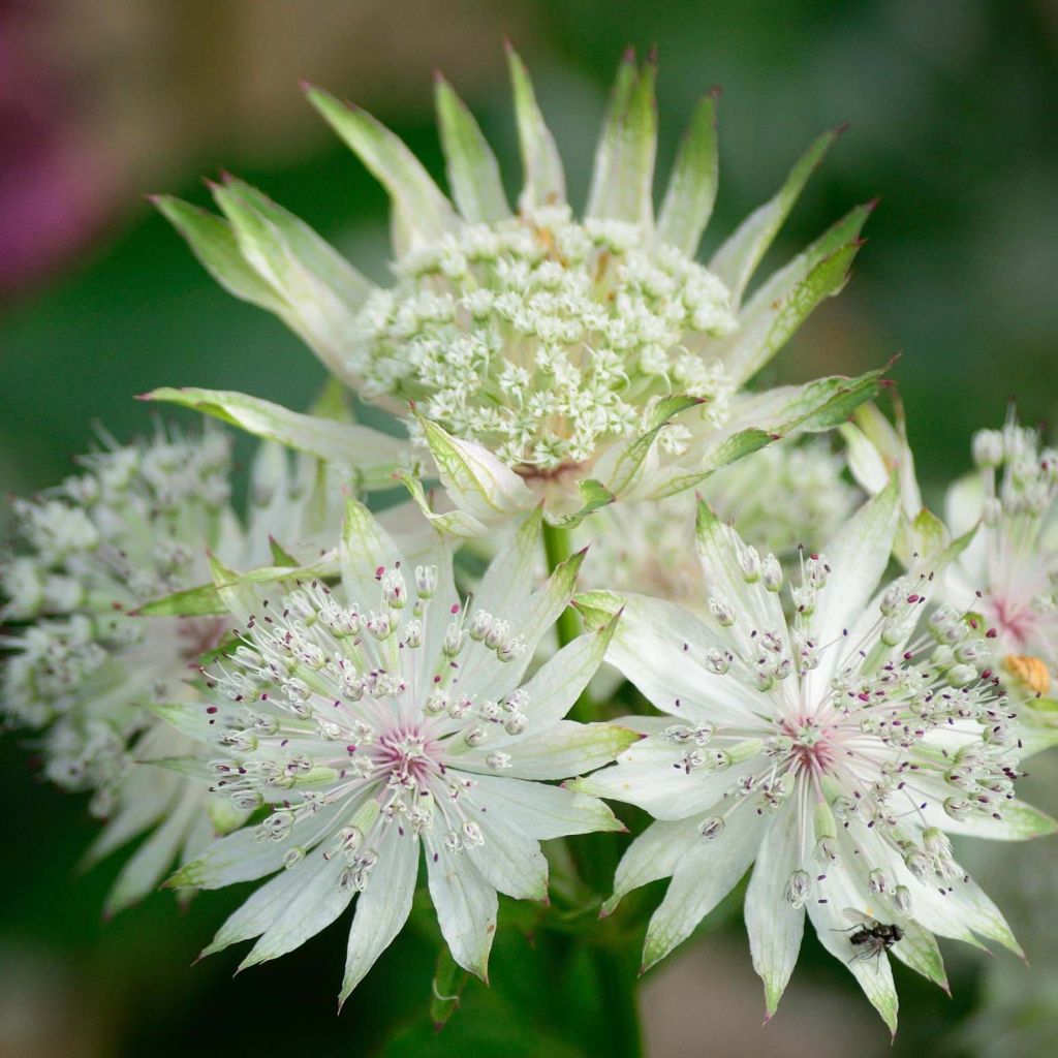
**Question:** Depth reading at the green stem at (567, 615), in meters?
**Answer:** 0.104 meters

